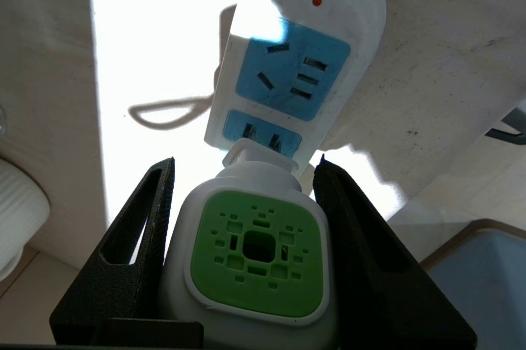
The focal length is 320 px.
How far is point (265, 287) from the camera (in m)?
0.076
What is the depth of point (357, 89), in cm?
14.6
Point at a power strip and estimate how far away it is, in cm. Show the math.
Pixel: (302, 44)
Opposite edges: (224, 55), (352, 91)
Span in the image = sqrt((352 - 224)^2 + (91 - 55)^2) = 133 px
Physical span ≈ 5.1 cm
Distance = focal length * physical span / span in the image = 320 * 5.1 / 133 = 12.3 cm
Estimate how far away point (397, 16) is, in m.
0.123
